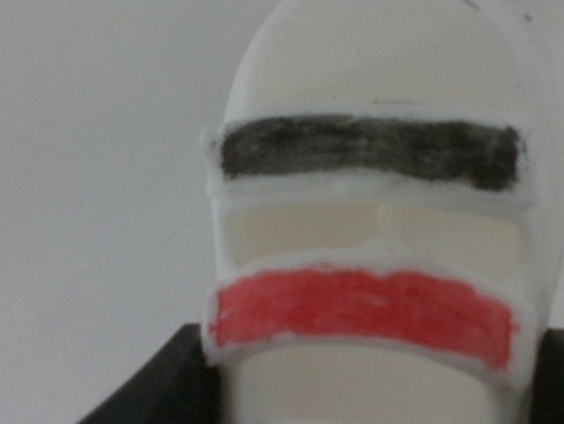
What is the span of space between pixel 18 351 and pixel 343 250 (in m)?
0.17

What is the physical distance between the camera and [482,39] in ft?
0.34

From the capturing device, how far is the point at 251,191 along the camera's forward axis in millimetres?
100

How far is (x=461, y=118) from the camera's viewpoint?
0.10 m

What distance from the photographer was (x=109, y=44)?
0.754ft

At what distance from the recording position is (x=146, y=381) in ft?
0.32

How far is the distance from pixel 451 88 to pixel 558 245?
146mm

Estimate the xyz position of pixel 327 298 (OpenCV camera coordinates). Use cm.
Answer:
(0.6, 1.1, 9.4)

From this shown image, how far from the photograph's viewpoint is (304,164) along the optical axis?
0.10 metres

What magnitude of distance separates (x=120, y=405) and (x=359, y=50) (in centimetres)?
5.7

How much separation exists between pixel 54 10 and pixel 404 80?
0.16 metres

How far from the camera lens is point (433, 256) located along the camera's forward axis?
98 millimetres

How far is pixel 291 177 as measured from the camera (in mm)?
99

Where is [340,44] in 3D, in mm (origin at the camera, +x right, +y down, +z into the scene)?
(8, -24, 104)

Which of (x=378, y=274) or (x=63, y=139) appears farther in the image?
(x=63, y=139)

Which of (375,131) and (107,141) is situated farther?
(107,141)

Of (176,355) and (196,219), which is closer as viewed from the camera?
(176,355)

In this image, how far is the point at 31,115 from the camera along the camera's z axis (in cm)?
23.2

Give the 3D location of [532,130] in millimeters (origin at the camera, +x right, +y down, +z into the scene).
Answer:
(79, -26, 227)

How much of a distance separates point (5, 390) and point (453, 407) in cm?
18.2

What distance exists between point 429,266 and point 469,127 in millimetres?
19
